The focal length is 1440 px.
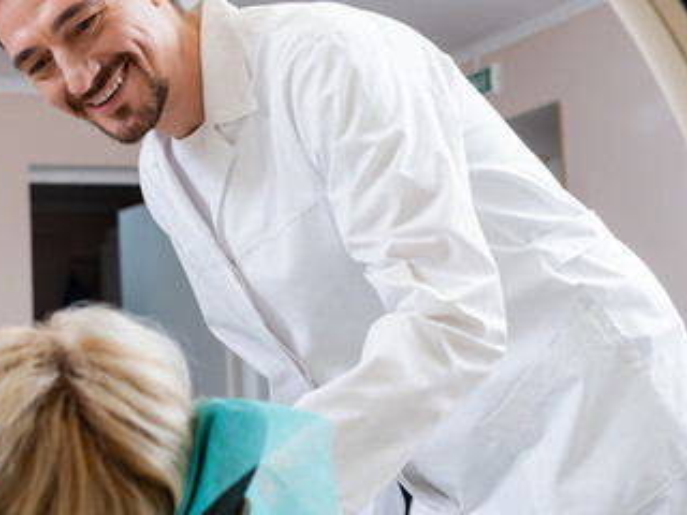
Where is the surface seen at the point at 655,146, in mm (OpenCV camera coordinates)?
(1061, -377, 4987)

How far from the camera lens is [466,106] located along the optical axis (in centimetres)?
139

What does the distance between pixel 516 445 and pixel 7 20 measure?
0.60m

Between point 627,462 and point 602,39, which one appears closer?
point 627,462

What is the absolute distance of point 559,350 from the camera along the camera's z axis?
131 centimetres

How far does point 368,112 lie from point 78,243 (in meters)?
6.17

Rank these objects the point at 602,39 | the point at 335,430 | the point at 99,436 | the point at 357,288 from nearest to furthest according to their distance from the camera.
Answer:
1. the point at 99,436
2. the point at 335,430
3. the point at 357,288
4. the point at 602,39

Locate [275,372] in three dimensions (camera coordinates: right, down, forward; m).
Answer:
(-0.07, 0.11, 1.44)

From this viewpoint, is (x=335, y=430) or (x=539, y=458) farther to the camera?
(x=539, y=458)

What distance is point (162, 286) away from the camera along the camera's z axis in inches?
247

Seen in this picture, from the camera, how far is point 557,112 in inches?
218

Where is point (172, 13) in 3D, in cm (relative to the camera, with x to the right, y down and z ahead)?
(-17, -24, 143)

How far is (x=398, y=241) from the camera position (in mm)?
1035

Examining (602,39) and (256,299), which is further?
(602,39)

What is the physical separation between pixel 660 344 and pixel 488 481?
0.65 ft

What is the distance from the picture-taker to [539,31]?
5.55m

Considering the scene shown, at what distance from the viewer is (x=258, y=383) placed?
620cm

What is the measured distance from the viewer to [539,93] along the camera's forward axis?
18.3 ft

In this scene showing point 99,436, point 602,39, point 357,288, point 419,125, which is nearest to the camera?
point 99,436

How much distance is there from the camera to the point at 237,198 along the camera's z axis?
54.6 inches

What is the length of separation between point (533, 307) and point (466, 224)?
0.91 feet

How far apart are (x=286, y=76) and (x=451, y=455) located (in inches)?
14.8

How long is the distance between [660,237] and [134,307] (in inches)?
97.9
